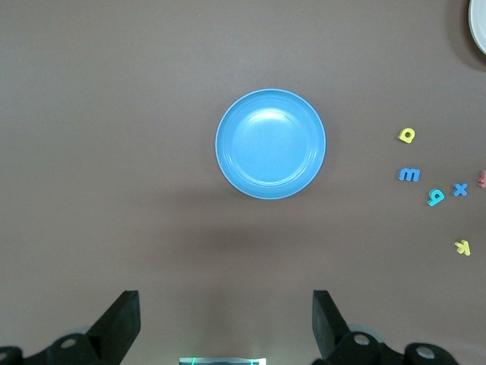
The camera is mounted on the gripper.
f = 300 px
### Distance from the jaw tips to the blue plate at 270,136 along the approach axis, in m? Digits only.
0.385

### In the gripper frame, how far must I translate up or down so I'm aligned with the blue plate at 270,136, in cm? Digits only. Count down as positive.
-11.9

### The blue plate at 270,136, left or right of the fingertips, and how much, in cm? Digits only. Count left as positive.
-5.6

